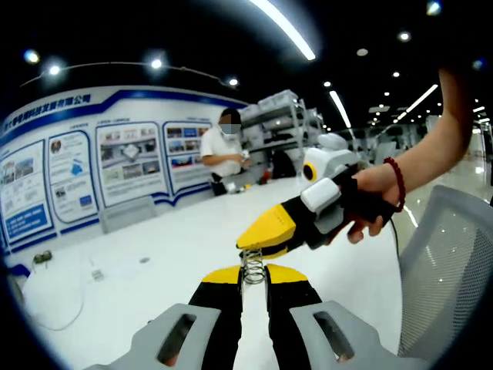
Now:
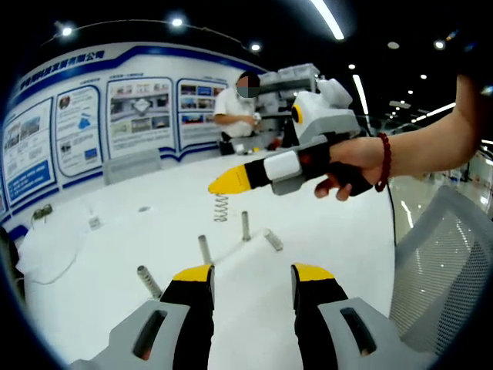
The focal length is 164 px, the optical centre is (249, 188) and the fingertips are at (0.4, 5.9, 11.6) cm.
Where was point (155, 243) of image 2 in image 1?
[160, 294]
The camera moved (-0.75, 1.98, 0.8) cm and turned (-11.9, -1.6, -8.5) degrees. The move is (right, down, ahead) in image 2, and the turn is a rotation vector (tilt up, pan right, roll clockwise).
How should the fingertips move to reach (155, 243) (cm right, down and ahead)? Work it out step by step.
Same point in image 1: (160, 294)
Lens distortion: too large to triangulate
Depth ≈ 27.9 cm
Right of the camera ≈ -19.0 cm
Down from the camera ≈ 11.0 cm
Offset = (right, down, depth) − fingertips = (-19.0, 11.0, 27.9) − (0.4, 5.9, 11.6) = (-19.4, 5.1, 16.3) cm
Would closing now pinch that exact spot? no
